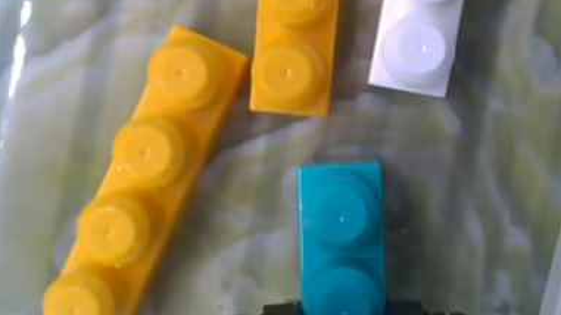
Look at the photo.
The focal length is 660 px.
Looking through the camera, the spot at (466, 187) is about 278mm away.
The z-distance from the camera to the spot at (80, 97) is 292mm.
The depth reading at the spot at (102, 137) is 292mm.
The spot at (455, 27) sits 253mm from the camera.
